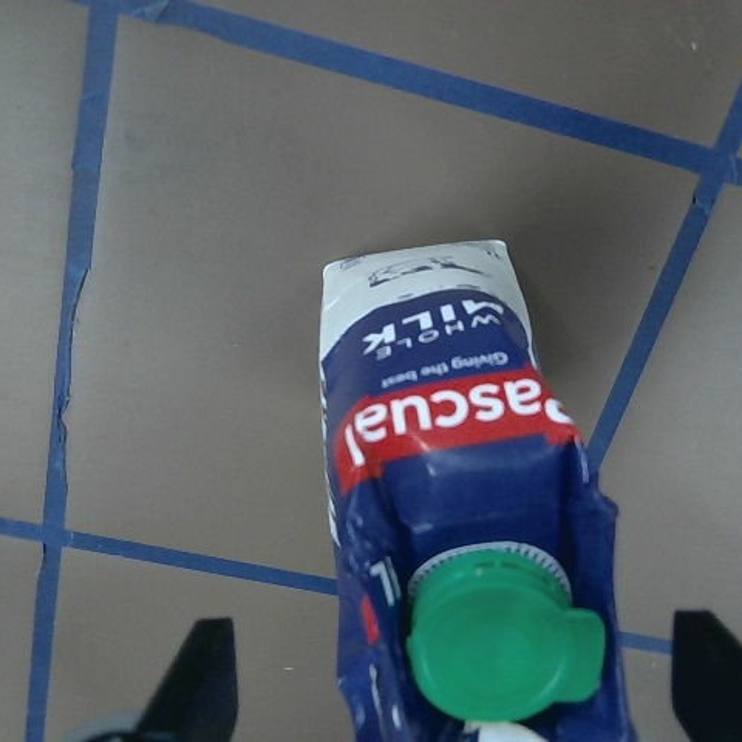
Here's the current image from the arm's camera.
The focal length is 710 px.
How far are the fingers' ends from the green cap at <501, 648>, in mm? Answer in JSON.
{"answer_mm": 34}
